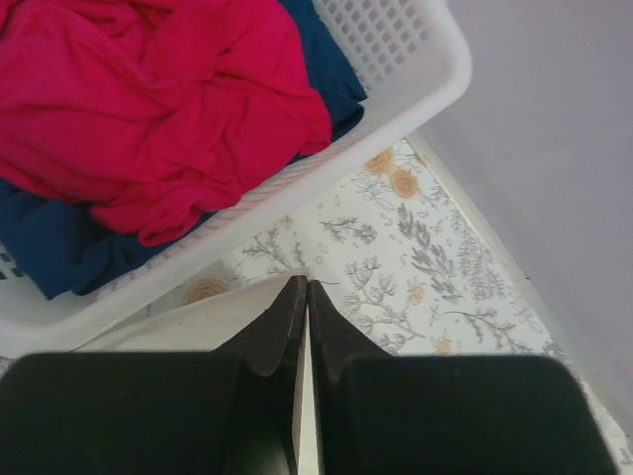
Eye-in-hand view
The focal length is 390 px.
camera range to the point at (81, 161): 0.240 m
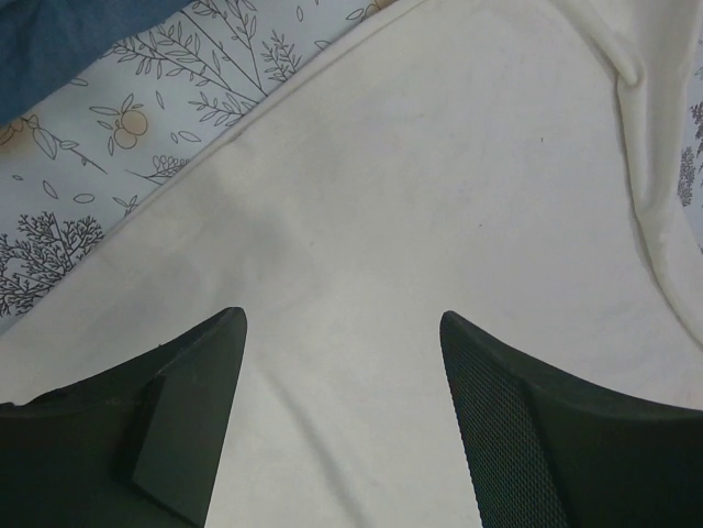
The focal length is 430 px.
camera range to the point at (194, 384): 0.103 m
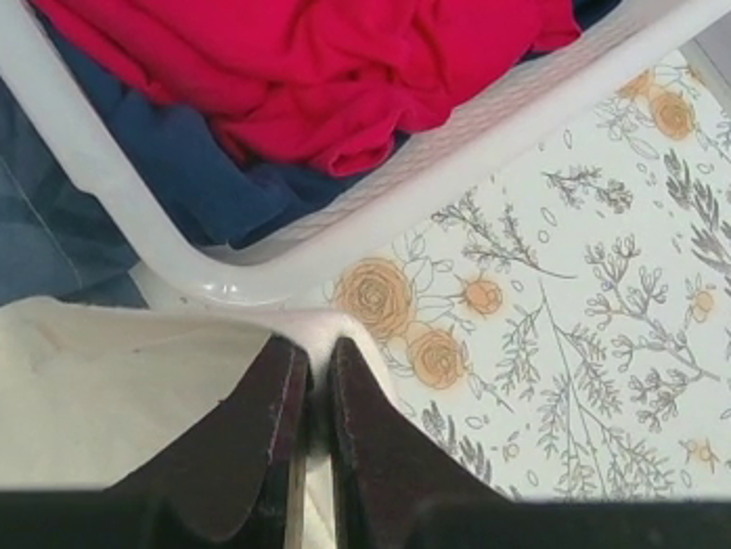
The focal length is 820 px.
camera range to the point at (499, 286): 0.405 m
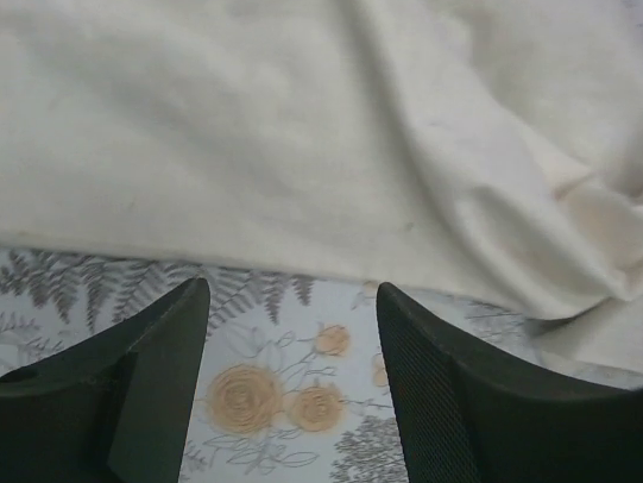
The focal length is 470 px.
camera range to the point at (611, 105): 0.248 m
